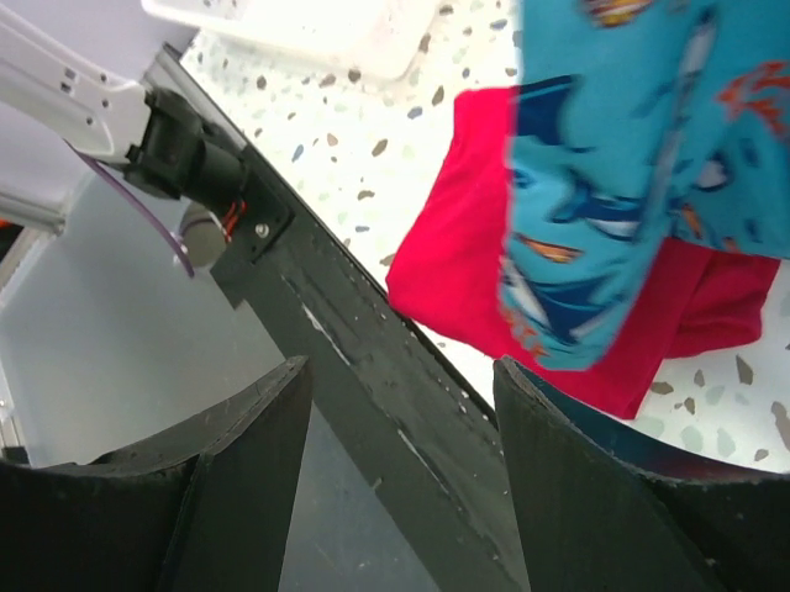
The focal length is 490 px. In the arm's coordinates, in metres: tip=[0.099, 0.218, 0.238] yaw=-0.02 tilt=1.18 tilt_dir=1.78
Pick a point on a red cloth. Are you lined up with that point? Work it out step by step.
Red cloth: at (457, 271)
Going straight down, the gripper lands at: (555, 396)
Offset right in the image ≈ -0.061 m
Offset up in the image ≈ 0.094 m
Image right, in the arm's axes = (cos(yaw), sin(yaw)) = (cos(-0.02), sin(-0.02)) = (1.000, -0.020)
Image up, in the arm's axes = (-sin(yaw), cos(yaw)) = (0.020, 1.000)
Move = offset right × image right + offset up × image up = -0.061 × (1.000, -0.020) + 0.094 × (0.020, 1.000) = (-0.059, 0.095) m
Target = tip + move = (0.099, 0.218) + (-0.059, 0.095) = (0.040, 0.313) m
Distance to move = √((-0.059)² + 0.095²) = 0.112 m
Lined up (within 0.02 m)? 0.112 ≥ 0.02, so no
